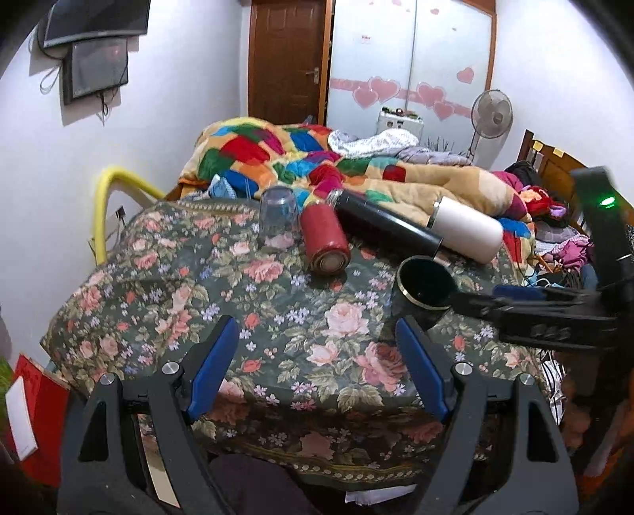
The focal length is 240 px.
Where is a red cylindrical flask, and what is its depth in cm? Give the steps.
Position in the image: (324, 238)
Endpoints: (304, 243), (344, 234)
Size in the image = √((344 − 304)² + (243 − 234)²) = 41 px
Actual size ≈ 5.7 cm
Distance from the camera = focal length × actual size / size in the image = 240 × 5.7 / 41 = 33.4 cm
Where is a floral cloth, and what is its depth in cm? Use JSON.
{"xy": [317, 395], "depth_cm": 22.8}
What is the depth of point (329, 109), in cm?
190.4
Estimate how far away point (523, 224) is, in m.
0.63
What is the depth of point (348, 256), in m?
0.33
